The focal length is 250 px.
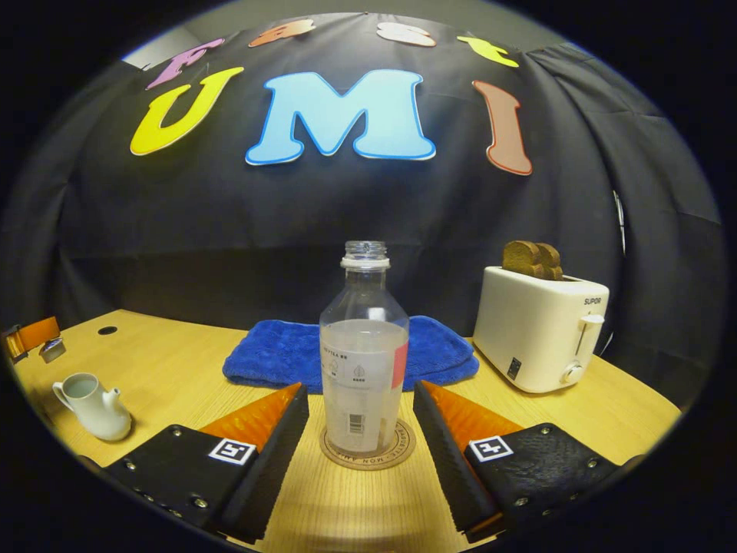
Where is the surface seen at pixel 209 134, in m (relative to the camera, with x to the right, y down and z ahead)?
(-0.334, -0.353, 0.349)

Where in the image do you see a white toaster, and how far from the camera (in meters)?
(538, 326), 0.228 meters

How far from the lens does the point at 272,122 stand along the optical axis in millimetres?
363

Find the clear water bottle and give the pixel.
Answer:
(364,368)

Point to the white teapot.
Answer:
(94,399)

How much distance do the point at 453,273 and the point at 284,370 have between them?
0.348m

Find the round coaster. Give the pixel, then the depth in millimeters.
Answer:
(369, 464), 147 millimeters

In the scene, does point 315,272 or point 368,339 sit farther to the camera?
point 315,272

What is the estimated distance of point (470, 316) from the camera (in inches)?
18.15

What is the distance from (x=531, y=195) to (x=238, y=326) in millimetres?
717

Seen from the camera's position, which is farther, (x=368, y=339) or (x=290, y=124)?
(x=290, y=124)

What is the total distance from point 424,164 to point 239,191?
35.0 cm

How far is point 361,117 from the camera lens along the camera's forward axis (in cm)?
38.0

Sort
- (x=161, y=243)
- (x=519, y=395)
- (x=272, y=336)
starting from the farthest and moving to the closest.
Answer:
(x=161, y=243)
(x=272, y=336)
(x=519, y=395)

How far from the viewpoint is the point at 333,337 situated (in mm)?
136

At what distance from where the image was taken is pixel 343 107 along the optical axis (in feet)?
1.223

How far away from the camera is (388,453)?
0.161 metres

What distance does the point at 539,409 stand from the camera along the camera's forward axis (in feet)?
0.642

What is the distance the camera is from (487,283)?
378 millimetres

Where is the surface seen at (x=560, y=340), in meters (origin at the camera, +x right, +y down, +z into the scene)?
(0.221, 0.080, 0.203)

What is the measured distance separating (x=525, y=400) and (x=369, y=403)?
0.232 meters
